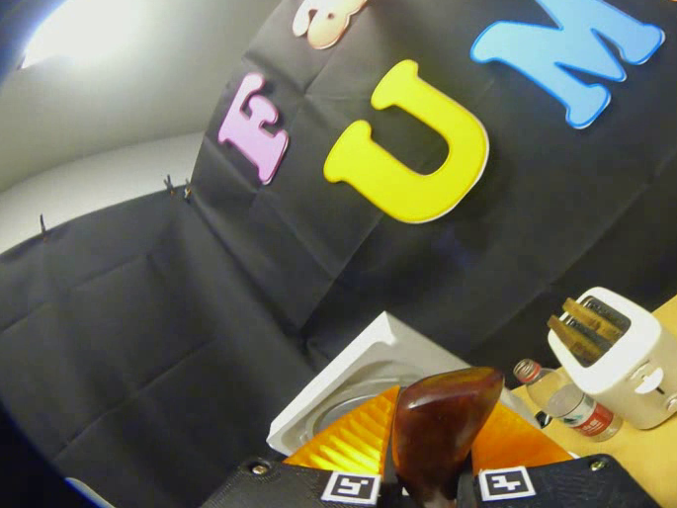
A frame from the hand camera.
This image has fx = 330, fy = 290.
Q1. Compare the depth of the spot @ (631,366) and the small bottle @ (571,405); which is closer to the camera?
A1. Comparing how far the spot @ (631,366) and the small bottle @ (571,405) are from the camera, the nearer is the spot @ (631,366).

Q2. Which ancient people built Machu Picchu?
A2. Machu Picchu was built by the Inca.

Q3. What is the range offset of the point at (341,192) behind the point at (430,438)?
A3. The camera's distance to the point at (341,192) is greater than its distance to the point at (430,438) by 0.676 m.

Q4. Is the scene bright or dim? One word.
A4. Bright

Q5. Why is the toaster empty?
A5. The toaster isn't empty; there are brown slices sticking out of it.

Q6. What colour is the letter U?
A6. The letter U is yellow.

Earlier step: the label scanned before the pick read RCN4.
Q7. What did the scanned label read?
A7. The scanned label read RCN4.

